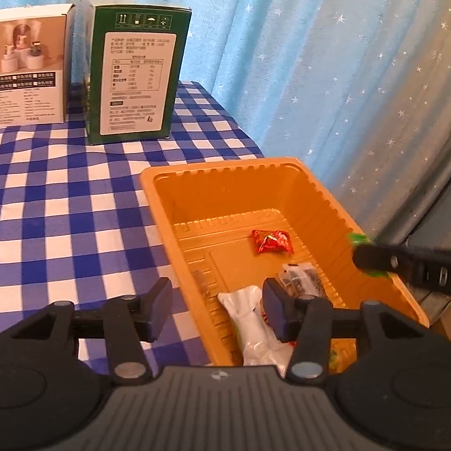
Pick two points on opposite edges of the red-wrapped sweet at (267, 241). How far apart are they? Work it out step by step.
Actual size ~ 4.6 cm
Edges: (252, 241), (291, 242)
Size in pixels = sqrt((291 - 252)**2 + (242 - 241)**2) = 39 px
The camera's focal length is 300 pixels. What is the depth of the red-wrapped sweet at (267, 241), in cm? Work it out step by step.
Distance from the camera = focal length * actual size / size in pixels = 300 * 4.6 / 39 = 35.4 cm
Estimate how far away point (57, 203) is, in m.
0.314
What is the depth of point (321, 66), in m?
0.696
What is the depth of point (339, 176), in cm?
108.3
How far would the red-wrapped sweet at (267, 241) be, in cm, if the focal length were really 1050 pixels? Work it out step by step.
Distance from the camera = focal length * actual size / size in pixels = 1050 * 4.6 / 39 = 123.8 cm
